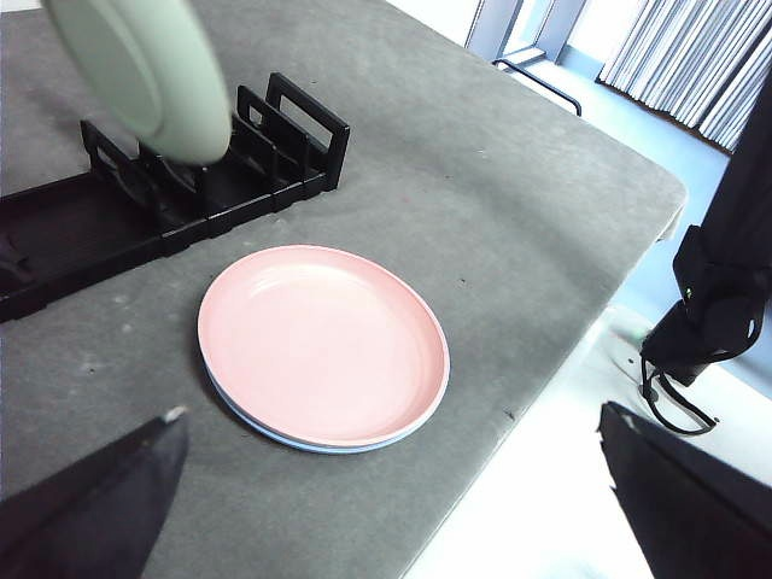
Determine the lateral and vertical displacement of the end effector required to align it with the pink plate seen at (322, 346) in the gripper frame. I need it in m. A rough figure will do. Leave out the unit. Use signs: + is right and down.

-0.06, 0.14

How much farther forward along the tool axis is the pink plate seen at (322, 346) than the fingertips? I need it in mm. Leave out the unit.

312

